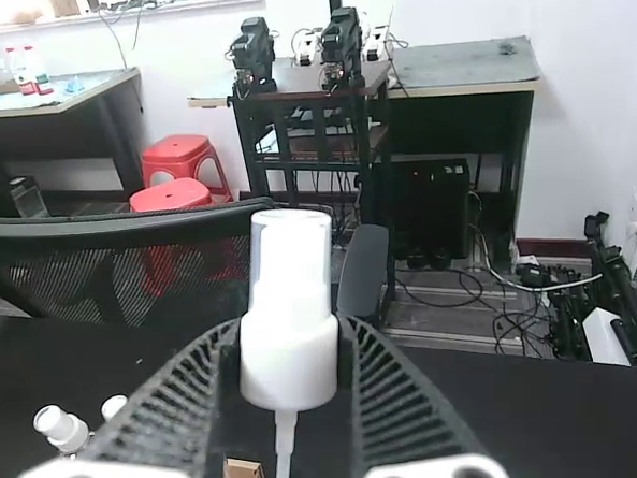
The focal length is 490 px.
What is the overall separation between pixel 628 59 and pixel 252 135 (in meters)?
1.02

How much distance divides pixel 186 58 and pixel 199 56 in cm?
5.8

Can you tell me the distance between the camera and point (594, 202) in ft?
5.04

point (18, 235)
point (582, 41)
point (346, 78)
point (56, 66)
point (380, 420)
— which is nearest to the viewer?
point (380, 420)

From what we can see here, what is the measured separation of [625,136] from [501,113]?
34.3 cm

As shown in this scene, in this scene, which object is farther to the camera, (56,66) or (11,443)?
(56,66)

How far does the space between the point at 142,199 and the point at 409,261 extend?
0.89 metres

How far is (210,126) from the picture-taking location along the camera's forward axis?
1948 millimetres

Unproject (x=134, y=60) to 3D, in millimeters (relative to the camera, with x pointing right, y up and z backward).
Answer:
(-711, 690, -1881)

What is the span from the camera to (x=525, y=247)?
158.8 cm

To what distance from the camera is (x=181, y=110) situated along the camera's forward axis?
1.95 m

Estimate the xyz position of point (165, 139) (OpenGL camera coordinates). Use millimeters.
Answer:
(-623, 408, -1980)

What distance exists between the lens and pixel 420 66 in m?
1.34

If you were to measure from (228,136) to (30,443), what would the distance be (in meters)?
1.60

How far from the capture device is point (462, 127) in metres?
1.50

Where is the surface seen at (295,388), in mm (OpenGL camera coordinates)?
(-5, -36, -116)

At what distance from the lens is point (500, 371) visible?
1.532ft

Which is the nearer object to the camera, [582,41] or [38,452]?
[38,452]

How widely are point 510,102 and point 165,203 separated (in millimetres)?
1077

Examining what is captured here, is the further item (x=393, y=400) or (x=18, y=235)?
(x=18, y=235)

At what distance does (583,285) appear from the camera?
1.24 metres

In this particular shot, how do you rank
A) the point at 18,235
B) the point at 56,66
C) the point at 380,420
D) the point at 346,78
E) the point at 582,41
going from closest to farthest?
the point at 380,420, the point at 18,235, the point at 346,78, the point at 582,41, the point at 56,66

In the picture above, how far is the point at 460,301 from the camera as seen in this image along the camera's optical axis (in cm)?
142.1
